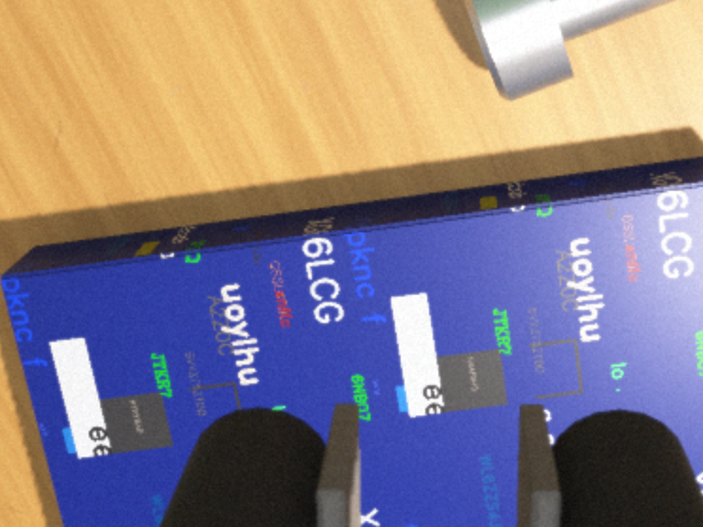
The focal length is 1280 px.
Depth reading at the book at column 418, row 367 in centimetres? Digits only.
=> 35
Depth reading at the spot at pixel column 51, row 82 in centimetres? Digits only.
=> 36
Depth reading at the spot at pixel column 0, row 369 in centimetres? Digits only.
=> 39
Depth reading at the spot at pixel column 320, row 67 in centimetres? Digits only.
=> 36
